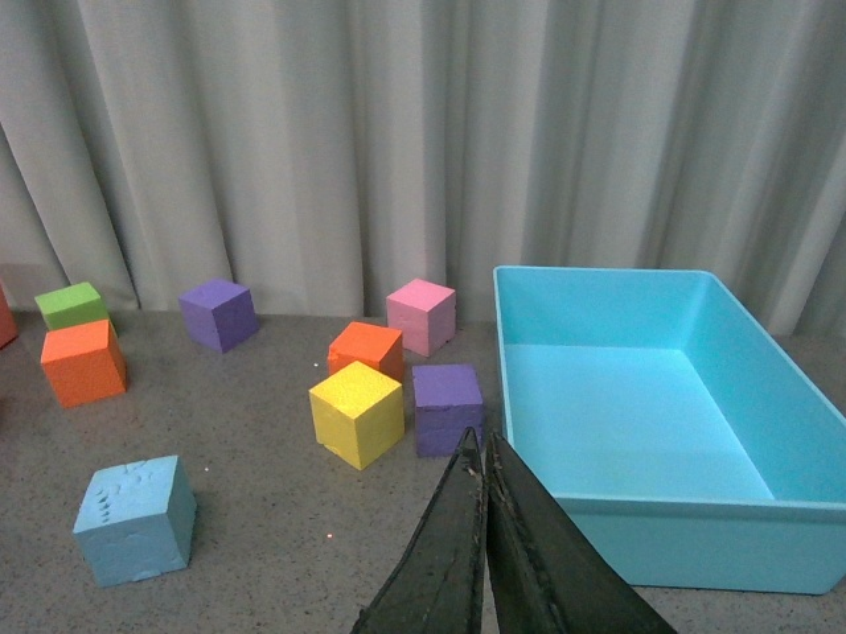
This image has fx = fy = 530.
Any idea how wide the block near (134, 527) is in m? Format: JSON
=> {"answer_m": 0.084}
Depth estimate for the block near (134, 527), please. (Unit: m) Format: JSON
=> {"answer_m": 0.352}
